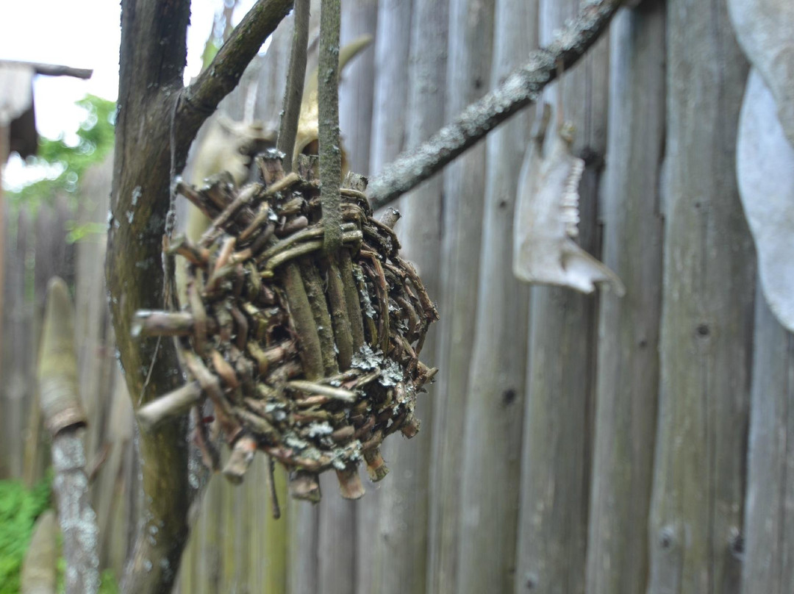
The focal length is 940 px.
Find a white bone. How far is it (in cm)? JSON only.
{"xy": [553, 218], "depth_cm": 73.6}
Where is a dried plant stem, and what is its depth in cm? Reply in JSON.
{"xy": [303, 320], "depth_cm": 40.1}
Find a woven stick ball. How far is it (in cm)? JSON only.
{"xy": [295, 328], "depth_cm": 39.9}
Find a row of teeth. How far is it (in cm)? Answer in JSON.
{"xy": [572, 199], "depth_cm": 73.6}
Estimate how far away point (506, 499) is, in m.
0.840
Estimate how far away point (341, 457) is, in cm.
39.5
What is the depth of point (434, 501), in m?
0.918
